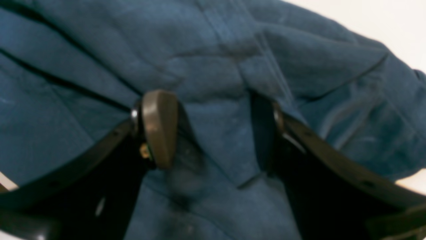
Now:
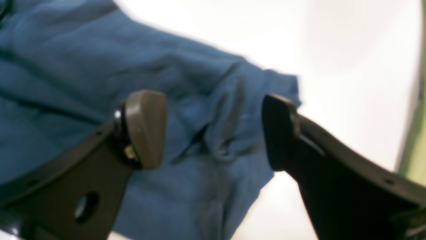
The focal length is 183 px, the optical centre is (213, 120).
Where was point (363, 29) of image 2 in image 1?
out of view
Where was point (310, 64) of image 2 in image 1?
out of view
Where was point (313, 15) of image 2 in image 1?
out of view
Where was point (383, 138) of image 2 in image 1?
out of view
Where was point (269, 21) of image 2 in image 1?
out of view
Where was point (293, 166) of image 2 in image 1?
on the gripper
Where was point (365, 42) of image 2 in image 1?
out of view
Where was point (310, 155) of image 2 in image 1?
on the gripper
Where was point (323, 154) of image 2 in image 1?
on the gripper
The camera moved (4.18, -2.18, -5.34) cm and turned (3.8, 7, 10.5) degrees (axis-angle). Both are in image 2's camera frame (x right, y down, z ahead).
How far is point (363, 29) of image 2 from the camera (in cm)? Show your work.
Same point in image 1: out of view, so can't triangulate
Depth by eye ≈ 19.1 cm
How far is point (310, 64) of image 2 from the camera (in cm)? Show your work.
Same point in image 1: out of view, so can't triangulate
Depth by eye ≈ 18.4 cm
